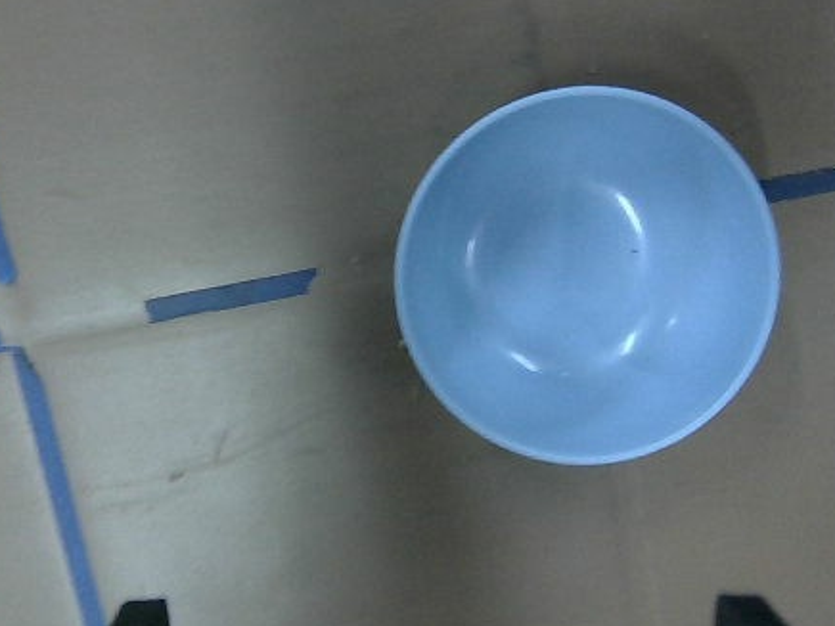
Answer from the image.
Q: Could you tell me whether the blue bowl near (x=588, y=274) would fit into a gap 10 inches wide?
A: yep
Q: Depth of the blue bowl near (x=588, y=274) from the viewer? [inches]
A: 14.3 inches
